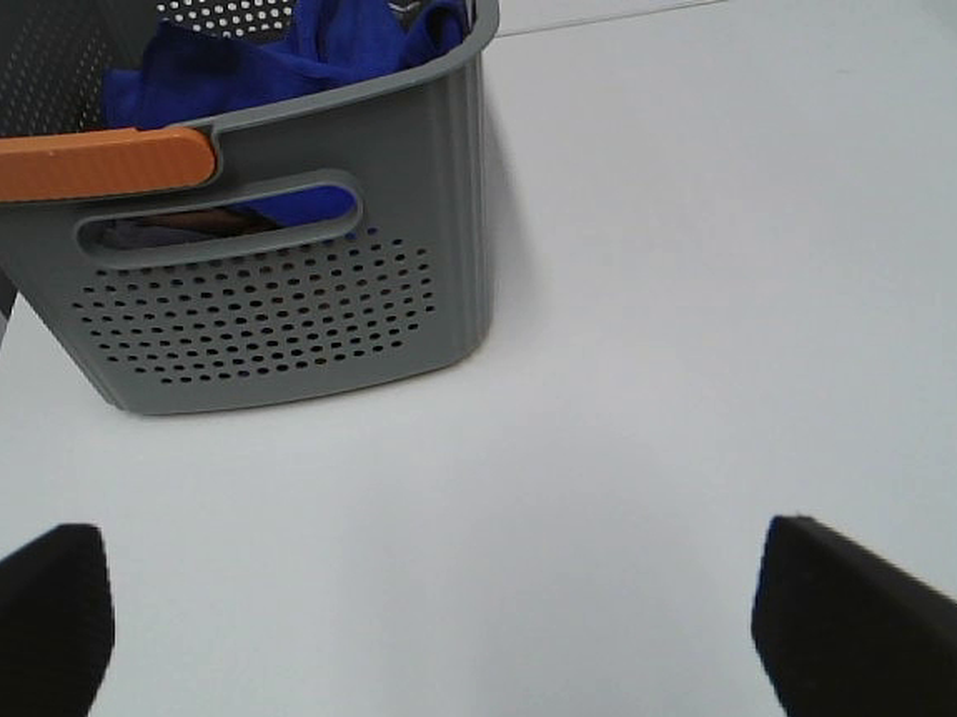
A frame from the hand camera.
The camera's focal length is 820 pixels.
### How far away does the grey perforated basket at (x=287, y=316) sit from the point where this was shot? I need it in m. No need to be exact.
0.40

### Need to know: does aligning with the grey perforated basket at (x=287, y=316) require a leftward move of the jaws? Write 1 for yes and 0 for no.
1

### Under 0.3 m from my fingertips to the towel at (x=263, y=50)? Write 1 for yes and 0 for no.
0

